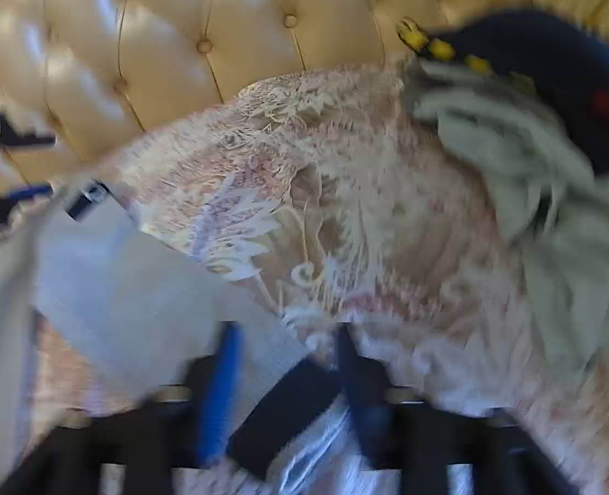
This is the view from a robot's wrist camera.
For pixel (489, 349) versus pixel (100, 116), closer to the camera is pixel (489, 349).
In this image, the depth of pixel (549, 317) is roughly 15.8 centimeters.
The camera is separated from pixel (219, 360) by 9.7 centimeters.
Relative to the camera, pixel (280, 143) sits at a depth of 30.0 centimeters.
The camera is separated from pixel (305, 94) by 38.1 centimeters.
